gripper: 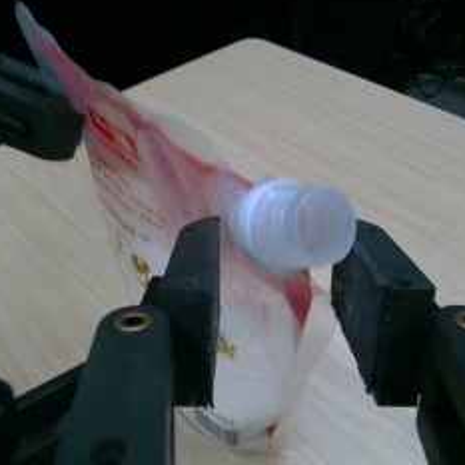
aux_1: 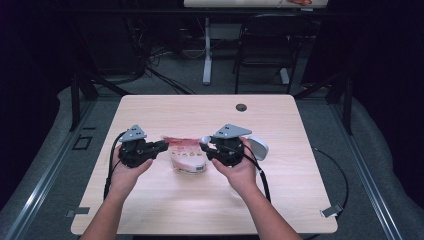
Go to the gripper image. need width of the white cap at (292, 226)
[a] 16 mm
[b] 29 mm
[a] 16 mm
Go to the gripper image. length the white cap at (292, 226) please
23 mm
